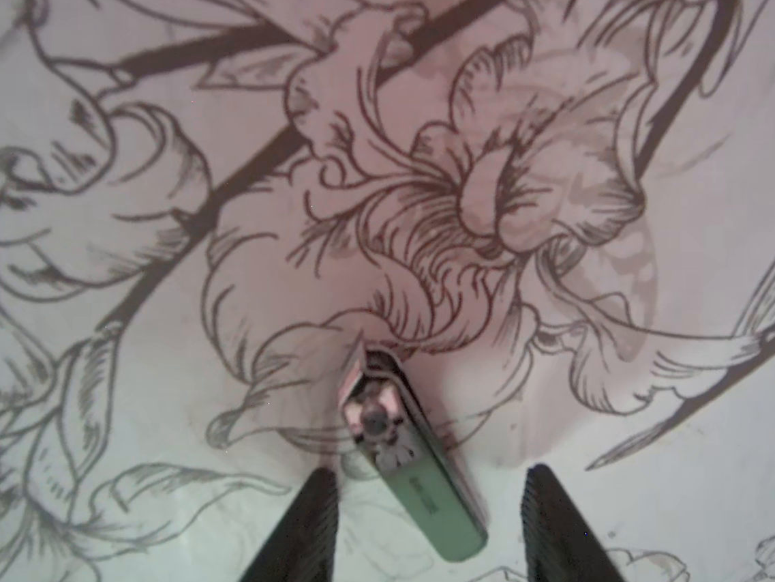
The hand-frame displacement from the fingertips to the small clipper is 7 millimetres to the left, 16 millimetres up and 2 millimetres back.
